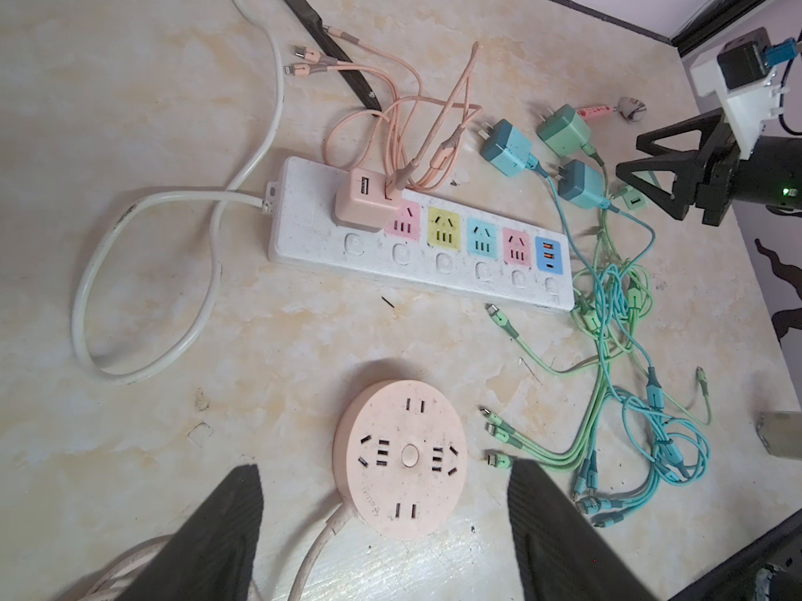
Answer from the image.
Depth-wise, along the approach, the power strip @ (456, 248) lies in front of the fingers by 25.9 cm.
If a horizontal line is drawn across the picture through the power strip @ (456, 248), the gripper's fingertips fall below it.
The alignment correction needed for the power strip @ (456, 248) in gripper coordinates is 6.8 cm to the right and 5.9 cm down.
